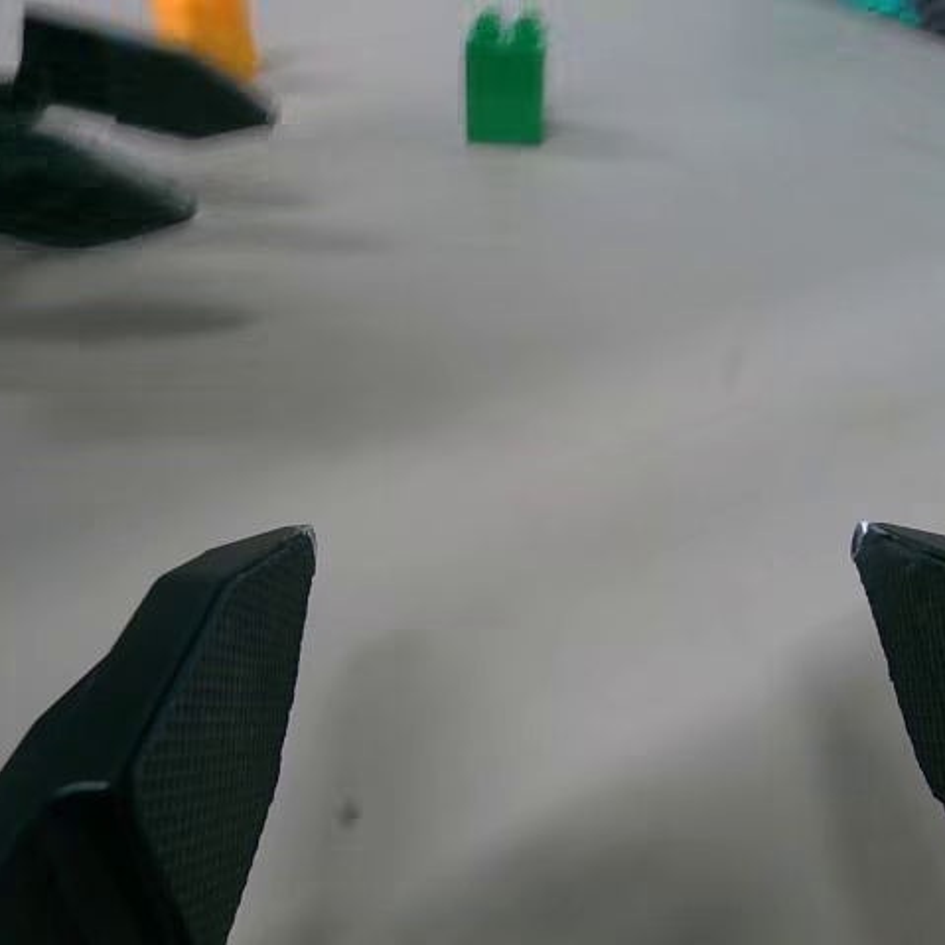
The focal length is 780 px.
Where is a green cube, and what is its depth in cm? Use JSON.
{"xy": [506, 58], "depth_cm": 28.0}
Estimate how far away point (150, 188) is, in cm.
16.9
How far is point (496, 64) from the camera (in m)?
0.282
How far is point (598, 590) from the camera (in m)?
0.146
